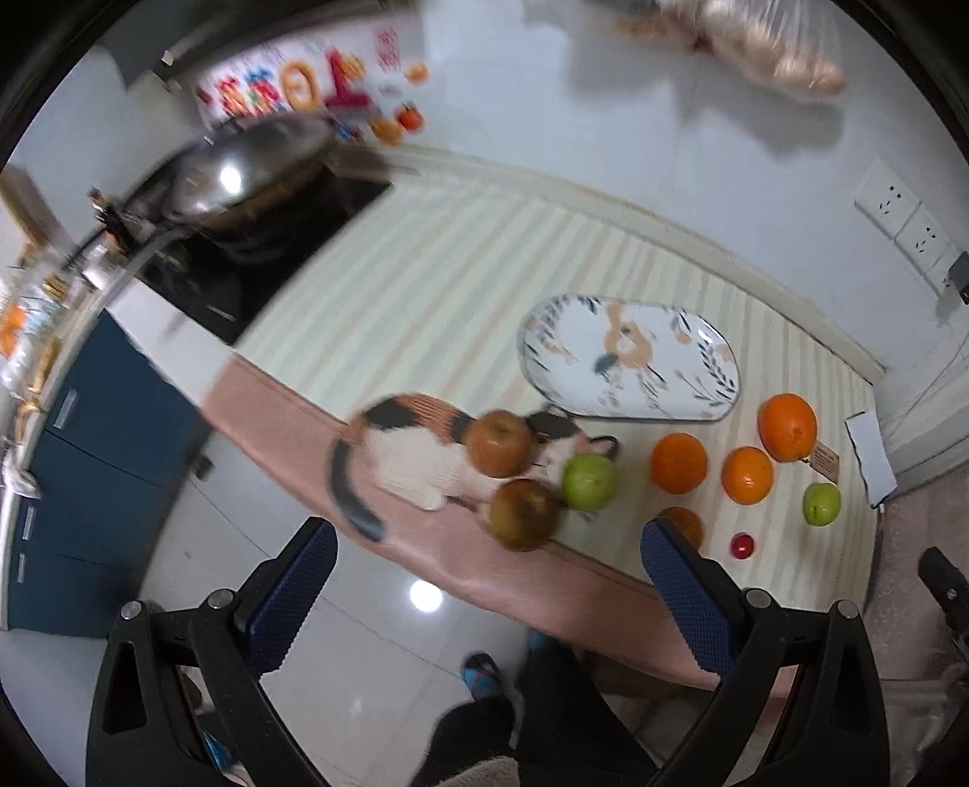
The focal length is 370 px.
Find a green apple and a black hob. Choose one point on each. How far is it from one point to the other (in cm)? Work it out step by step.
Green apple: pixel (589, 479), depth ≈ 30.8 cm
Black hob: pixel (266, 255), depth ≈ 48.8 cm
Difference across the image ≈ 54.7 cm
Depth difference = 48.8 - 30.8 = 18.0 cm
Straight-line distance = sqrt(difference across the image^2 + depth difference^2) = sqrt(54.7^2 + 18.0^2) = 57.6 cm
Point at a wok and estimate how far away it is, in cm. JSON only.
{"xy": [241, 176], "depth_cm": 34.8}
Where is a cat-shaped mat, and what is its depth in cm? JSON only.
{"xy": [412, 454], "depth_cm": 37.1}
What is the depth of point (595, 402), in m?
0.380
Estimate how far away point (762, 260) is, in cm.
42.0
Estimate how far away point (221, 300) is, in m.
0.457
